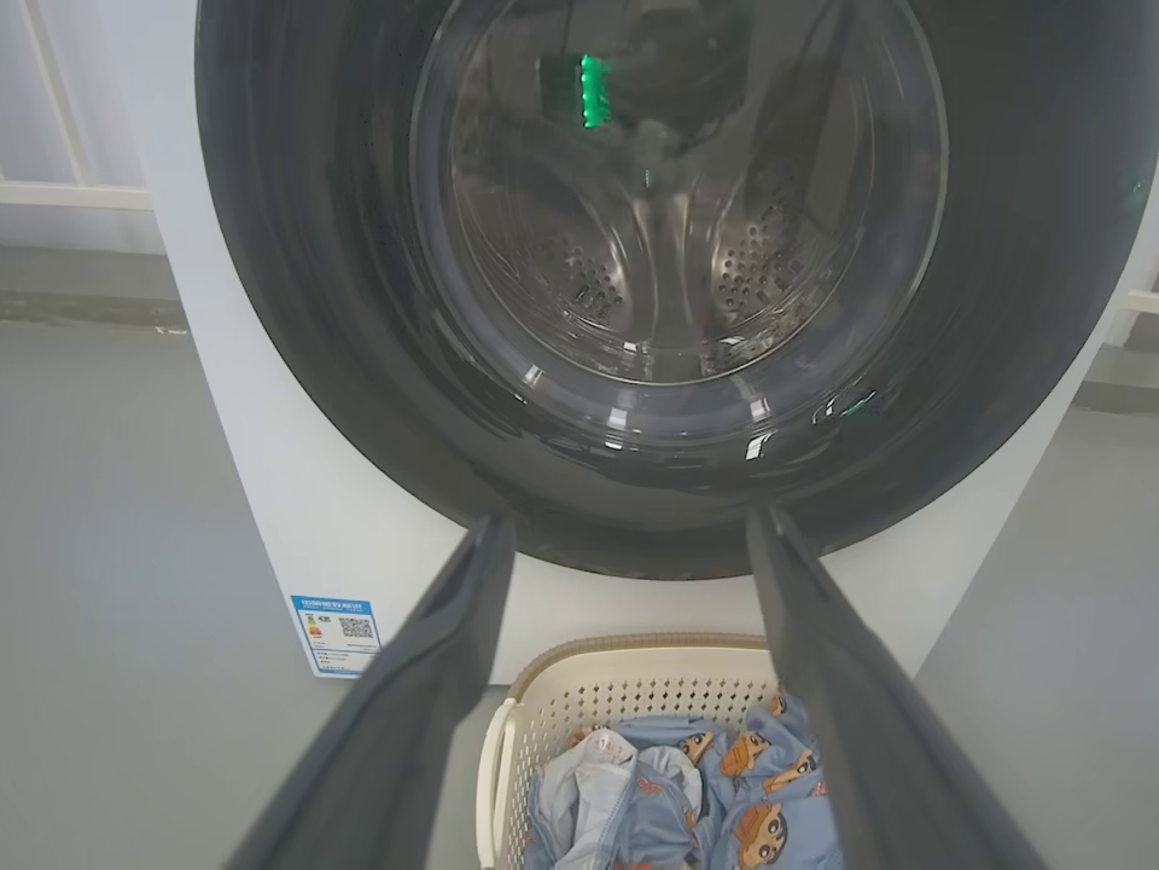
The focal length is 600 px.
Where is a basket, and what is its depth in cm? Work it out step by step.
Location: (627, 659)
Edges: (476, 797), (727, 633)
Size in pixels = √((727 − 476)² + (797 − 633)²) = 300 px
Actual size ≈ 22.2 cm
Distance = focal length × actual size ÷ size in pixels = 600 × 22.2 ÷ 300 = 44.4 cm
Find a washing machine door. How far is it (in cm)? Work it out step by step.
Location: (1036, 303)
Edges: (245, 290), (1112, 290)
Size in pixels = 1112 − 245 = 867 px
Actual size ≈ 45.3 cm
Distance = focal length × actual size ÷ size in pixels = 600 × 45.3 ÷ 867 = 31.3 cm
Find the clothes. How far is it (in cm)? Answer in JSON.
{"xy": [710, 784], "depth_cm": 46.2}
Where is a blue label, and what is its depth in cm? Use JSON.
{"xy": [335, 628], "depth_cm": 50.3}
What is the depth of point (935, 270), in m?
0.332
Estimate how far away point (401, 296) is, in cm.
34.5
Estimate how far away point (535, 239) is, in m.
0.367
